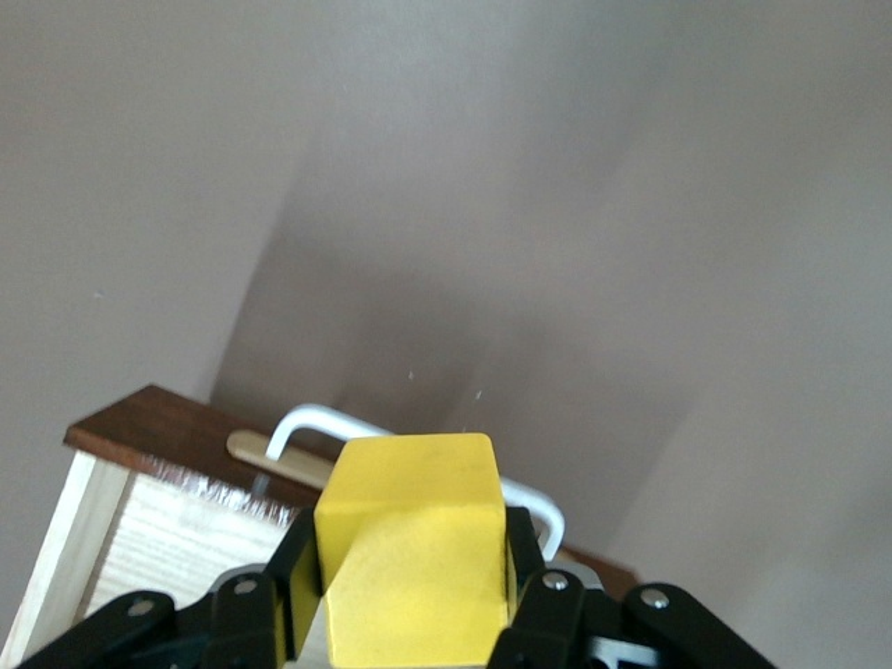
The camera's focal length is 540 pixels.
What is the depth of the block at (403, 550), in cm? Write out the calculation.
True size ~ 4.9 cm
Endpoints: (316, 554), (508, 546)
Size in pixels = sqrt((508 - 316)**2 + (554 - 546)**2) = 192 px
Depth = focal length * true size / size in pixels = 540 * 4.9 / 192 = 13.8 cm
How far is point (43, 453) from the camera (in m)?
0.419
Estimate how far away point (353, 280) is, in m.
0.397
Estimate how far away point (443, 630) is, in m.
0.139
